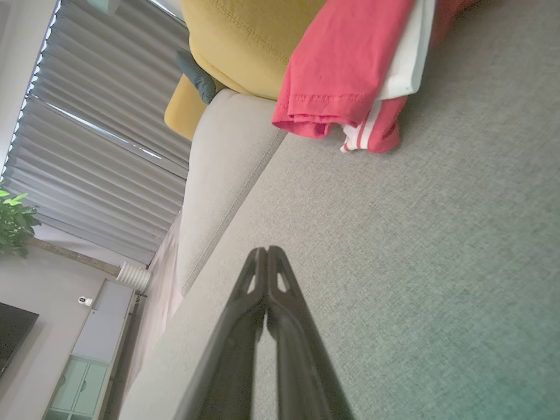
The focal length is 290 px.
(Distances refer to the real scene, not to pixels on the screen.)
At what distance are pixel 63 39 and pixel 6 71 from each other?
2.253 ft

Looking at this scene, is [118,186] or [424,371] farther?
[118,186]

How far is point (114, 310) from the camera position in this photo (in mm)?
2811

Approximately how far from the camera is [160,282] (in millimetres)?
2880

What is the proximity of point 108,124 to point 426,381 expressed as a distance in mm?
4086

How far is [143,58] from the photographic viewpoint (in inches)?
129.66

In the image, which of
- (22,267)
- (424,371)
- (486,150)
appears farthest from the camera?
(22,267)

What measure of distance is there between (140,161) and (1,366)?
254.7 centimetres

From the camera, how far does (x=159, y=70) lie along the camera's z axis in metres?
3.382

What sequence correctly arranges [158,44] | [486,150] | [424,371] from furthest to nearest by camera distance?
1. [158,44]
2. [486,150]
3. [424,371]

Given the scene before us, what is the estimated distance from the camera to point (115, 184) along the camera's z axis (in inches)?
144.60

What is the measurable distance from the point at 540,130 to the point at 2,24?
4.165m

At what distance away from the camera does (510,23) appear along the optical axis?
0.574 feet

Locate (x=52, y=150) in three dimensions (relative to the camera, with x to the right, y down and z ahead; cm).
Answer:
(-274.7, -72.1, 333.1)

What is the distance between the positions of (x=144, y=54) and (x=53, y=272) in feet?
8.747

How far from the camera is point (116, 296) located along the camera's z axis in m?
3.001

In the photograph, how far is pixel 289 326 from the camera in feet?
0.223

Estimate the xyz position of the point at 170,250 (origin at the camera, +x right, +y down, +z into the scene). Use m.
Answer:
(-1.270, 0.470, 3.246)

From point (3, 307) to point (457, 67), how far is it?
11.472 feet

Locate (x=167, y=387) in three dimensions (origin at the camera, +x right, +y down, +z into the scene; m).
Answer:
(-0.144, 0.228, 0.343)

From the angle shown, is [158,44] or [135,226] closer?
[158,44]

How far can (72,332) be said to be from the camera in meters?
2.501

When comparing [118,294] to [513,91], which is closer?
[513,91]
